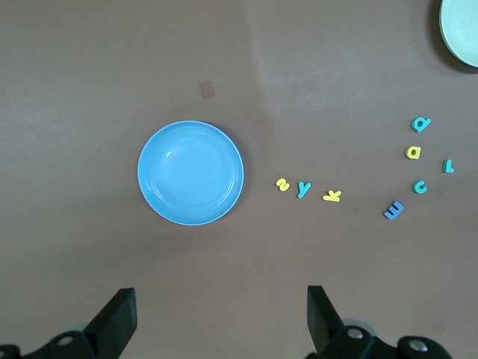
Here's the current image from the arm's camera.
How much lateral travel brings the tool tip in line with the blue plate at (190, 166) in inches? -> left by 3.5 inches
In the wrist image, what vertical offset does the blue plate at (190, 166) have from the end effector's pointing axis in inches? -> up by 2.3 inches
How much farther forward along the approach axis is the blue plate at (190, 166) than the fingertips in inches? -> 15.9 inches
